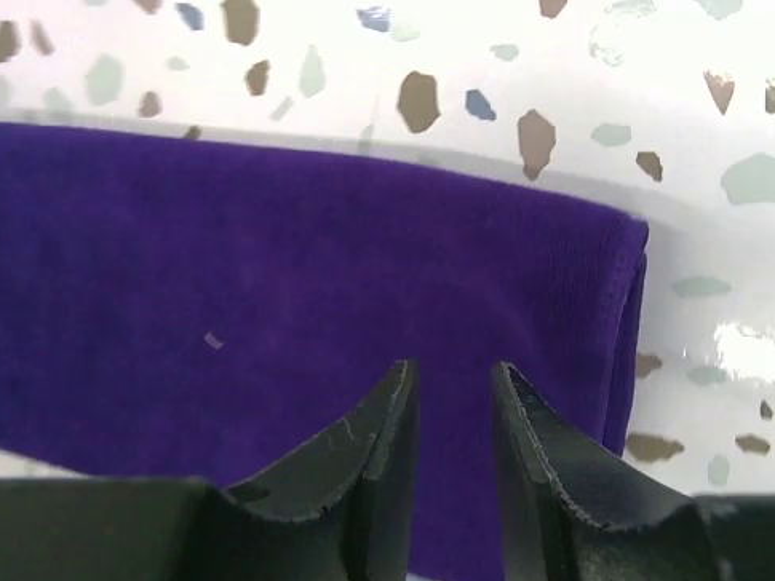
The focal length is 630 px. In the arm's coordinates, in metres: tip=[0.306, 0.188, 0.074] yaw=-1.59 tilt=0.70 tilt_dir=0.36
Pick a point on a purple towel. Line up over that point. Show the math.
Purple towel: at (163, 307)
Spot straight below the gripper: (501, 325)
Error right in the picture ~ -0.134 m
Error up in the picture ~ -0.006 m (measured parallel to the ground, though from here the point appears above the landing spot)
Picture right, in the arm's axes = (cos(yaw), sin(yaw)) = (cos(-1.59), sin(-1.59)) = (-0.019, -1.000)
Picture up, in the arm's axes = (-sin(yaw), cos(yaw)) = (1.000, -0.019)
Move = error right * picture right + error up * picture up = -0.134 * (-0.019, -1.000) + (-0.006) * (1.000, -0.019) = (-0.003, 0.134) m
Goal = tip + move = (0.306, 0.188) + (-0.003, 0.134) = (0.303, 0.322) m
Length of the move = sqrt((-0.003)**2 + 0.134**2) = 0.134 m
Lined up to begin with (within 0.02 m)? 0.134 >= 0.02, so no
